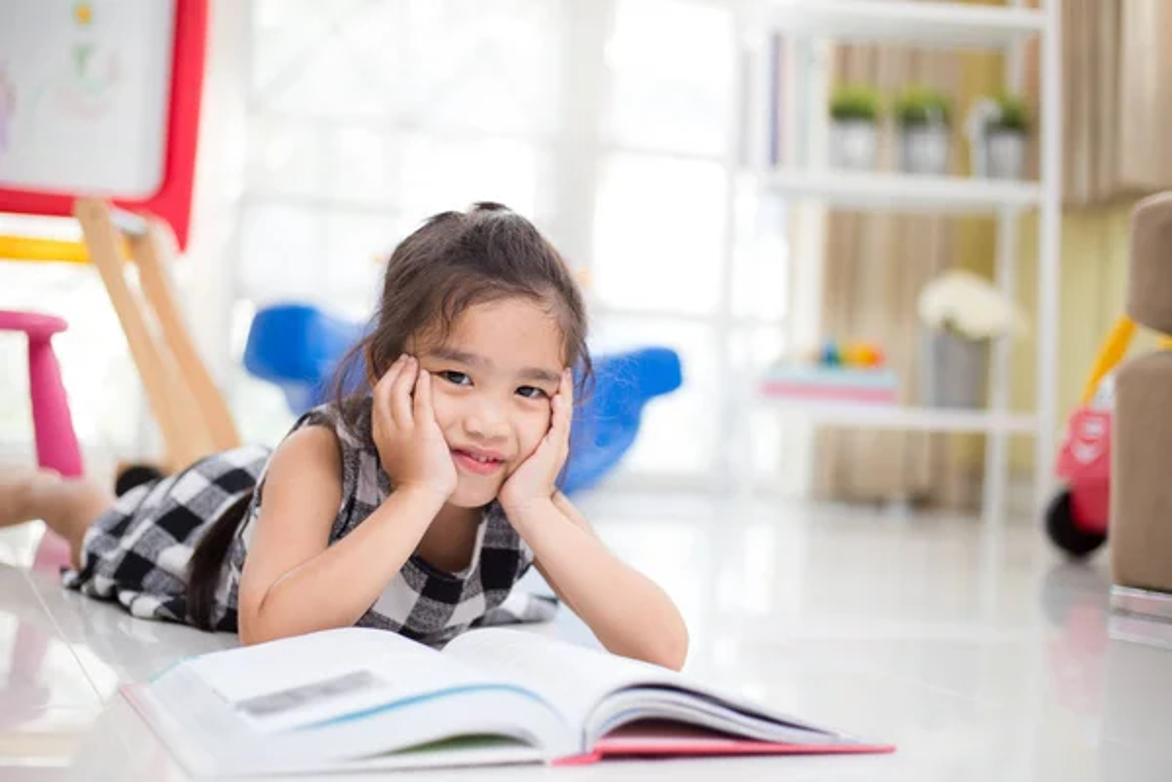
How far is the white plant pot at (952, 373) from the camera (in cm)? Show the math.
Edges: (955, 331), (955, 408)
True span ~ 21.3 cm
Span in the image = 408 - 331 = 77 px
Focal length ~ 1340 px
Depth = focal length * true span / span in the image = 1340 * 21.3 / 77 = 370.7 cm
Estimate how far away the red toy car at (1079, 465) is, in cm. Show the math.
Edges: (1106, 374), (1092, 553)
True span ~ 34.7 cm
Span in the image = sqrt((1106 - 1092)**2 + (553 - 374)**2) = 180 px
Depth = focal length * true span / span in the image = 1340 * 34.7 / 180 = 258.3 cm
